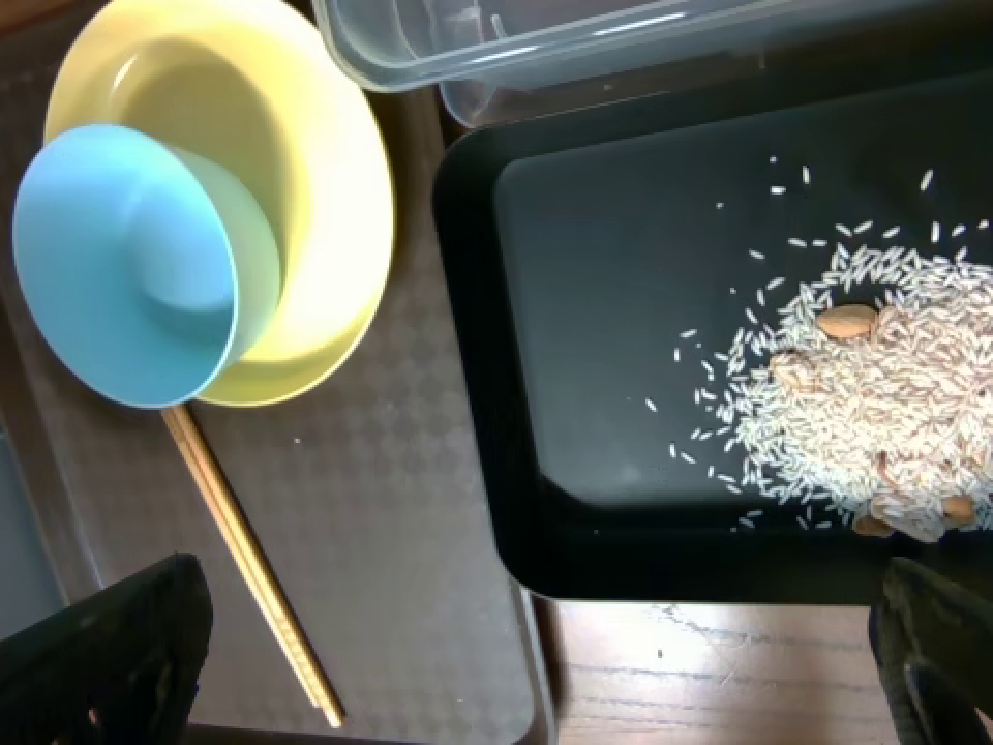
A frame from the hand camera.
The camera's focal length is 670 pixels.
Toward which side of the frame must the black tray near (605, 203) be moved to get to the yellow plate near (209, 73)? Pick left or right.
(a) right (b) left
b

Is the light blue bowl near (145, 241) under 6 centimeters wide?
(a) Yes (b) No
b

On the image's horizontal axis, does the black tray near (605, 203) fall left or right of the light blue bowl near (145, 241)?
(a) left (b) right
b

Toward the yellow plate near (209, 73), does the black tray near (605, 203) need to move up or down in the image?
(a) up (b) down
a

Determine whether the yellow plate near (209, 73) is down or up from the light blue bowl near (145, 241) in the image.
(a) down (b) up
b

